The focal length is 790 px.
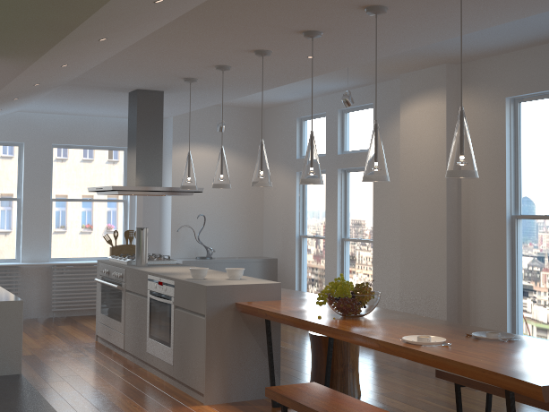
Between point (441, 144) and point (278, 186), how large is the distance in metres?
3.43

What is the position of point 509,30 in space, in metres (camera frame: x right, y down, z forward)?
(1.72, -1.29, 5.78)

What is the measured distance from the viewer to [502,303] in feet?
22.0

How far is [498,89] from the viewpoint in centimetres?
673

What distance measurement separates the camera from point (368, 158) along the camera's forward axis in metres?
4.45

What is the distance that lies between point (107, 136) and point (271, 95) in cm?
236

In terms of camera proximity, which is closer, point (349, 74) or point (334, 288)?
point (334, 288)

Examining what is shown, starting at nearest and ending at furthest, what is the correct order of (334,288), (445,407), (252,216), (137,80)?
(334,288), (445,407), (137,80), (252,216)

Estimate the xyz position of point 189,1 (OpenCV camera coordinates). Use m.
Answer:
(-0.45, -1.09, 4.16)

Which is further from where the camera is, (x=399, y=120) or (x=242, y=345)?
(x=399, y=120)

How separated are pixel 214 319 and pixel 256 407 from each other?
672 millimetres

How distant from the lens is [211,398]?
565 centimetres

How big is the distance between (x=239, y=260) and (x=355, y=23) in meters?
5.58

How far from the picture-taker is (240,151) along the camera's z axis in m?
10.5

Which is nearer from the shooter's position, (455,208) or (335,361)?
(335,361)

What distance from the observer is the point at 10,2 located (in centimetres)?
342

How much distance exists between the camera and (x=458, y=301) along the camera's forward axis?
283 inches

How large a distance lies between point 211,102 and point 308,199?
195 cm

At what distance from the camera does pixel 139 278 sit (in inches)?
275

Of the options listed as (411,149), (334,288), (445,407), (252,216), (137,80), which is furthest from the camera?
(252,216)

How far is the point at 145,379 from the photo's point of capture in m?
6.45

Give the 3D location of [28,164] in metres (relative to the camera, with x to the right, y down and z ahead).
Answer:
(-3.04, -0.52, 9.78)

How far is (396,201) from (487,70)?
1.75 metres
